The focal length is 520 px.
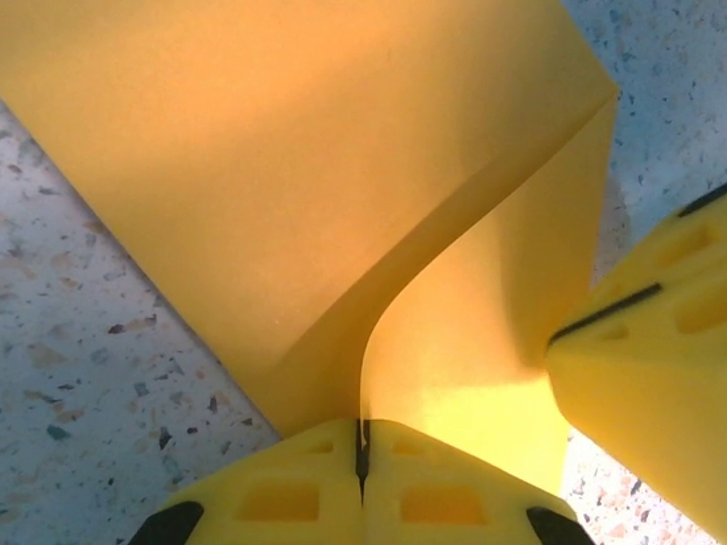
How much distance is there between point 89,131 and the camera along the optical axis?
0.075m

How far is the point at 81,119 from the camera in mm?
74

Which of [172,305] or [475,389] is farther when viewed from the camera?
[475,389]

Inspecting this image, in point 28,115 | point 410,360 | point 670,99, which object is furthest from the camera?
point 670,99

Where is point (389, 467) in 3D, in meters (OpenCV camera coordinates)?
(0.004, 0.027, 0.072)

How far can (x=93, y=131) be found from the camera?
0.075m

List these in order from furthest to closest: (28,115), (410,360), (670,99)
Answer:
(670,99) > (410,360) > (28,115)

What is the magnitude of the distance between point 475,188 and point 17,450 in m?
0.089

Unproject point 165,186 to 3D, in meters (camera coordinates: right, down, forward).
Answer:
(-0.031, -0.013, 0.079)

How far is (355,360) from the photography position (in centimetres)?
9.4

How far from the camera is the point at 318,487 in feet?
0.224

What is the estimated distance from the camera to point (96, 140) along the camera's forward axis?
0.075m

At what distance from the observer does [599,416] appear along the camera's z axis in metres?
0.087

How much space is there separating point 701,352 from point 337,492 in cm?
4.9

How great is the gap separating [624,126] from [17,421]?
132 millimetres

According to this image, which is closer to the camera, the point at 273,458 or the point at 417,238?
the point at 273,458

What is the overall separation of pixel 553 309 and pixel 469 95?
4.8cm

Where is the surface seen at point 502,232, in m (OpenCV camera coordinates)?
(0.028, -0.008, 0.103)

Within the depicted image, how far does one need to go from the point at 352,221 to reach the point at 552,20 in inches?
2.43

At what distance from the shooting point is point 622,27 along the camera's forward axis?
0.378ft

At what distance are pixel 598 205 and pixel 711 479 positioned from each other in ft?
0.203

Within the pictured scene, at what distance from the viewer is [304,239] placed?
8.9 centimetres
